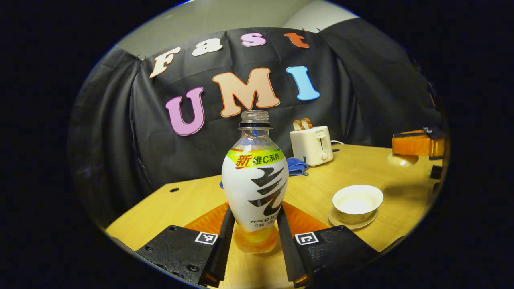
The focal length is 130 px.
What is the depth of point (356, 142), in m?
0.756
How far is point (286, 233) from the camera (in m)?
0.075
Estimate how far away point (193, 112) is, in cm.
66.6
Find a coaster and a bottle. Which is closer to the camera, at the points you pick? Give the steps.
Coaster: at (332, 215), depth ≈ 16.4 cm
Bottle: at (254, 169), depth ≈ 8.4 cm
Compare the depths: 8.4 < 16.4
Closer: bottle
